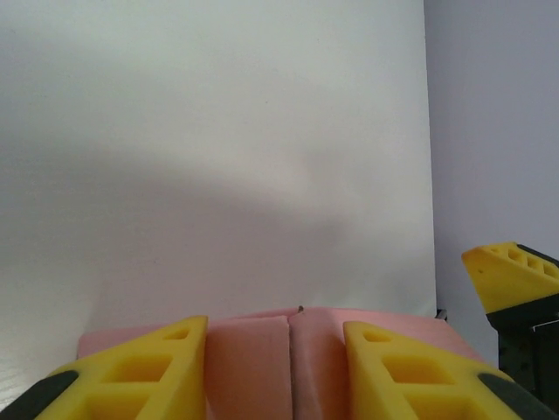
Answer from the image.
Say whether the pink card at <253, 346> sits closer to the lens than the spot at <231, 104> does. Yes
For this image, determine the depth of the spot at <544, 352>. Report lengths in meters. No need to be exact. 0.23
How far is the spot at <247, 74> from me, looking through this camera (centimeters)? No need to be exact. 23
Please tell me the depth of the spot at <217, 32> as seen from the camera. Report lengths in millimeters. 204
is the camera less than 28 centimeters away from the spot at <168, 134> Yes
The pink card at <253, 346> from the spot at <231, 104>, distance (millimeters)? 165
